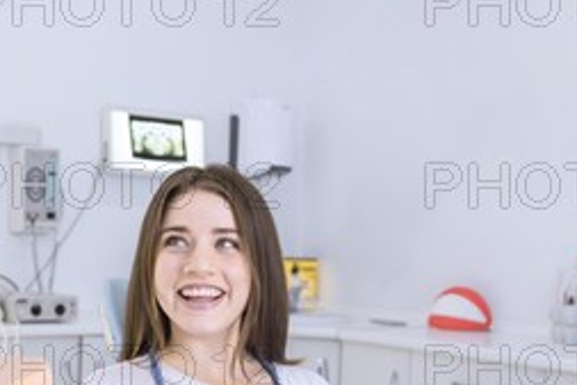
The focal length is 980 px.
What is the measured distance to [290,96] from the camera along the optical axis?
4.52 metres

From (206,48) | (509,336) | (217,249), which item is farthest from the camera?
(206,48)

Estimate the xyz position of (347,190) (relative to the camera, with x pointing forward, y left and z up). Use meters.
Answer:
(4.28, -0.25, 0.01)

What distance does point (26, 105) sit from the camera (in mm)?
3679

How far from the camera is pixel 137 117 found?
387 cm

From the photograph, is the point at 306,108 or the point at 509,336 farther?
the point at 306,108

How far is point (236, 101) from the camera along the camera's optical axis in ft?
14.2

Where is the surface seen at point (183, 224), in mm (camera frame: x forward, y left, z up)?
(1723, 186, -56)

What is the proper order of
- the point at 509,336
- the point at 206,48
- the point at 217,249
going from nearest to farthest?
1. the point at 217,249
2. the point at 509,336
3. the point at 206,48

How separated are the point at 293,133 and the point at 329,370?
49.0 inches

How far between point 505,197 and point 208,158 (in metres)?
1.25

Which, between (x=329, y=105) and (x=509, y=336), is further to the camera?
(x=329, y=105)

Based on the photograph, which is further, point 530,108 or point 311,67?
point 311,67

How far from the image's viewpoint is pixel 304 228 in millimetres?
4484

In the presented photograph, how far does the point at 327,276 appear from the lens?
14.3ft

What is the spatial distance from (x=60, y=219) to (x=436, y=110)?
153 centimetres

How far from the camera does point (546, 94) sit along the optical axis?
11.8 ft

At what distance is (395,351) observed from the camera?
336 centimetres

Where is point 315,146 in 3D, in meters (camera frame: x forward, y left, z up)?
(4.45, -0.12, 0.20)

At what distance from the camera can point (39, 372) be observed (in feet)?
2.77

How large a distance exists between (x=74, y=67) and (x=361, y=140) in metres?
1.25

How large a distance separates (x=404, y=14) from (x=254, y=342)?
2.63 meters

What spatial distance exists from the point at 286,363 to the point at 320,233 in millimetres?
2623
